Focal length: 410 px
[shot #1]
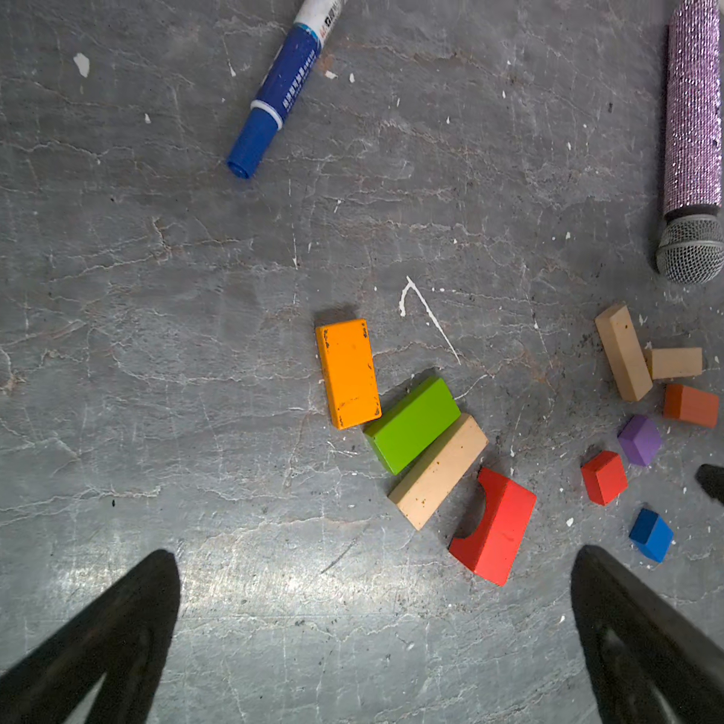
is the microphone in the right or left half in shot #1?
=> Right
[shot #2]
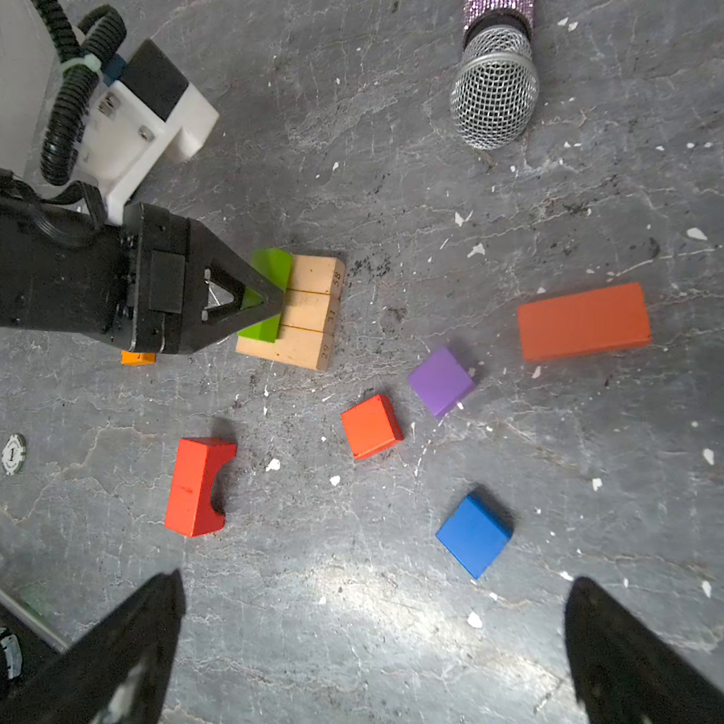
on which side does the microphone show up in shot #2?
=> Right
